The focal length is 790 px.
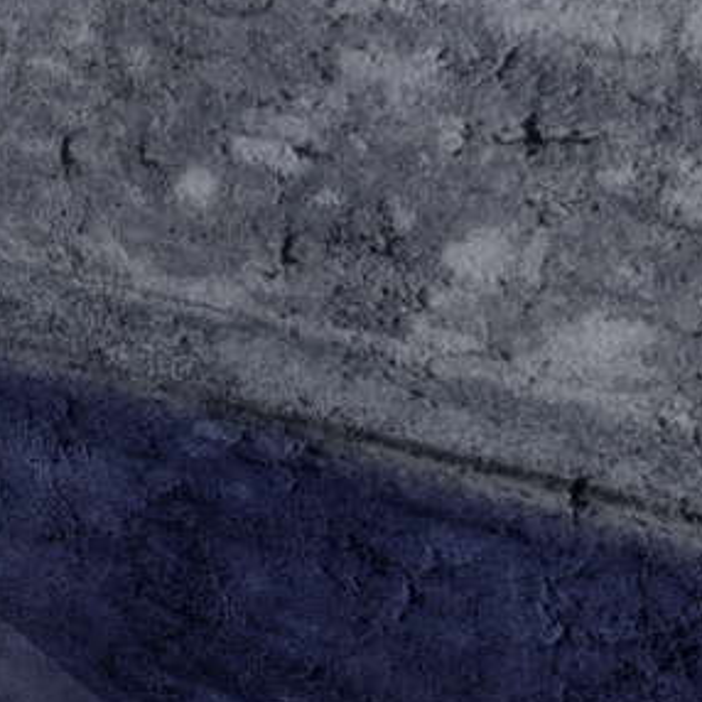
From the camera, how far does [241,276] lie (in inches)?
81.4

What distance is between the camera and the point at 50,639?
224 cm

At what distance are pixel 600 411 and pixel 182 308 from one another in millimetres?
1071

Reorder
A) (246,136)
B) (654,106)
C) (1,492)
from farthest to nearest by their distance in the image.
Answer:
(1,492) → (246,136) → (654,106)

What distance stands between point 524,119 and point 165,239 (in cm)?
89

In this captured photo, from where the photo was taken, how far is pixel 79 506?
210 cm

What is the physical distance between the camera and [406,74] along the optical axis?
1.92 meters

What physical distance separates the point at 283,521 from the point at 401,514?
0.30m

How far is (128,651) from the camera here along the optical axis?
2.20 metres

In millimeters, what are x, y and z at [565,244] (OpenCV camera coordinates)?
(457, -222, 1939)

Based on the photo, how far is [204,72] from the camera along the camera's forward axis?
1980mm

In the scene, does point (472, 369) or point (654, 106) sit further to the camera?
point (472, 369)

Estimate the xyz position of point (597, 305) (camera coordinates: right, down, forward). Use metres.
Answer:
(0.54, -0.09, 1.95)

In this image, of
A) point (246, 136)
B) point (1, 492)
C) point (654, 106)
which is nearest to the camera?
point (654, 106)

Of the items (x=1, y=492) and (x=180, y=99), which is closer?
(x=180, y=99)

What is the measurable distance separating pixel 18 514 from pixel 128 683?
0.63 m

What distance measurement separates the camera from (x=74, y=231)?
2114mm

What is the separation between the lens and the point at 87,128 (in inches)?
80.8

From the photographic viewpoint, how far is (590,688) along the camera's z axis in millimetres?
1971

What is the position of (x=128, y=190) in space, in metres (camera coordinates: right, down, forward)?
(-0.60, -0.42, 2.07)

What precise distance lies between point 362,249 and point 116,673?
1453 mm

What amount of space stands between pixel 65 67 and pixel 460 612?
1.71 m
